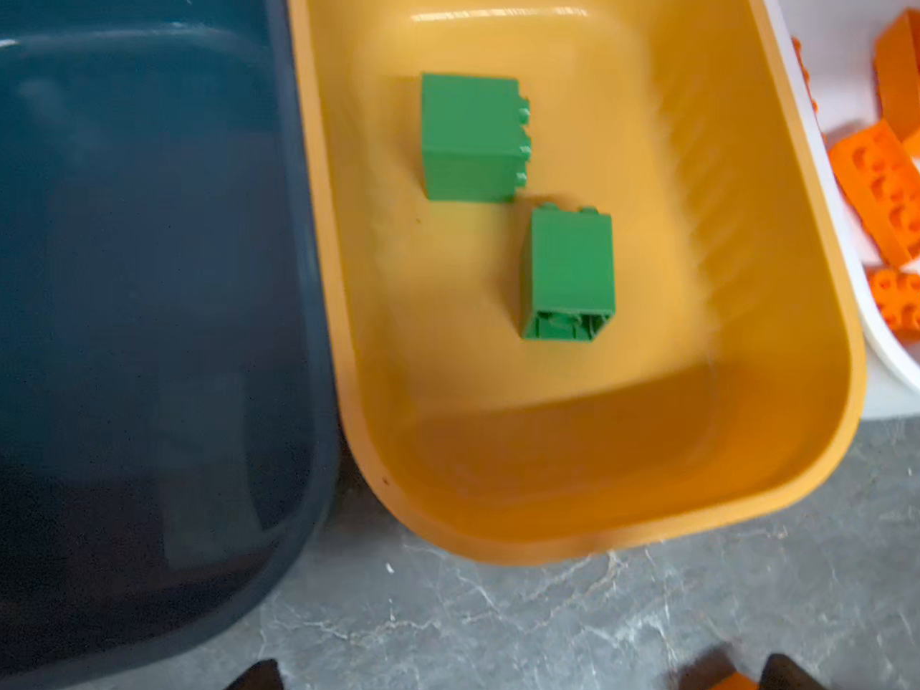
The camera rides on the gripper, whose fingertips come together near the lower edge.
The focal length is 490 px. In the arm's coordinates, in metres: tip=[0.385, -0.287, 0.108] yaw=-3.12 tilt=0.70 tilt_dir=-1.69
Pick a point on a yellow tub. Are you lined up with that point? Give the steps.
Yellow tub: at (805, 356)
Where the gripper would land, going straight down: (485, 607)
Offset right in the image ≈ 0.109 m
Offset up in the image ≈ 0.083 m
Image right, in the arm's axes = (cos(yaw), sin(yaw)) = (cos(-3.12), sin(-3.12)) = (-1.000, -0.022)
Image up, in the arm's axes = (-sin(yaw), cos(yaw)) = (0.022, -1.000)
Move = offset right × image right + offset up × image up = 0.109 × (-1.000, -0.022) + 0.083 × (0.022, -1.000) = (-0.107, -0.085) m
Goal = tip + move = (0.385, -0.287) + (-0.107, -0.085) = (0.278, -0.372) m
Length of the move = √((-0.107)² + (-0.085)²) = 0.137 m
Lined up (within 0.02 m)? 0.137 ≥ 0.02, so no
